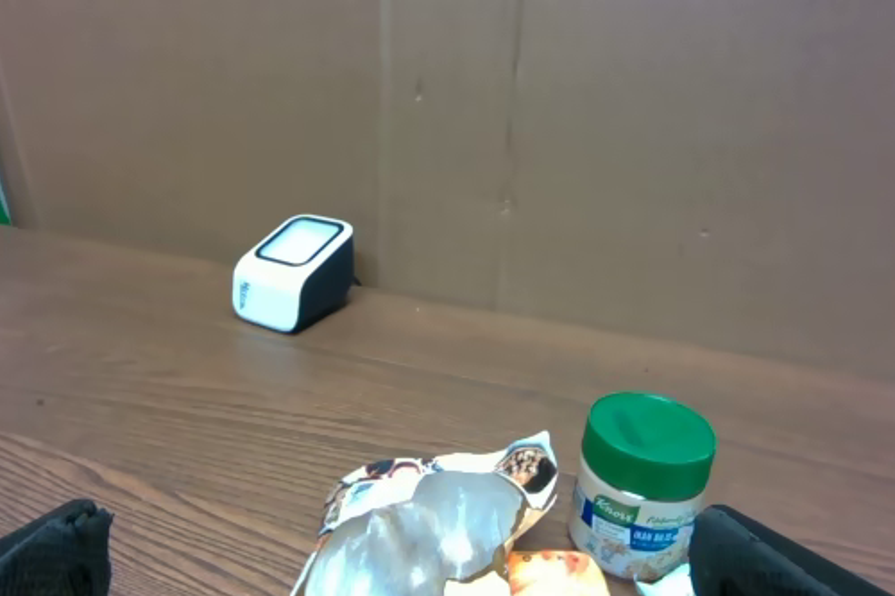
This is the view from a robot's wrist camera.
As the camera sees it, on which side, right or left, is the silver pouch seen at <437, 539> free to be touched without a sideways swipe also catching the scanner seen at <296, 274>?
Right
Suppose a robot must pull the scanner seen at <296, 274>, not push it, so it lines up with the image centre. Which side of the scanner seen at <296, 274> should the gripper hold, right or left?
Right
Which thirds line would the jar seen at <647, 473> have to cross the centre of the frame to reach: right or left?
Left
Counting items across the picture from one side, which side, left or right, should you count from for the silver pouch seen at <437, 539> to be counted before the jar seen at <647, 473>?
Left
After exchanging the positions of the scanner seen at <296, 274> and the silver pouch seen at <437, 539>, would the camera see the silver pouch seen at <437, 539> as the more distant of the two?
Yes
